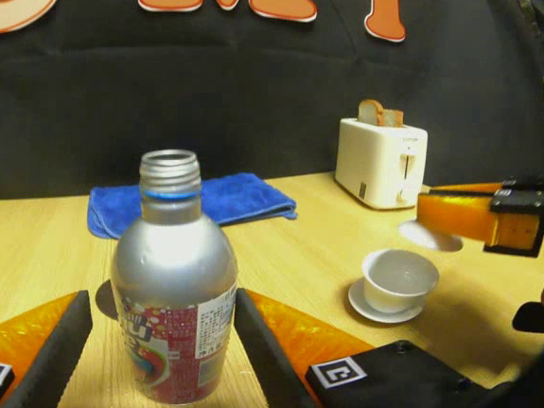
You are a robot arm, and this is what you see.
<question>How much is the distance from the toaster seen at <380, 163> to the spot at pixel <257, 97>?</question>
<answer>11 in</answer>
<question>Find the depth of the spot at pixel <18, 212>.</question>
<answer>15 in</answer>
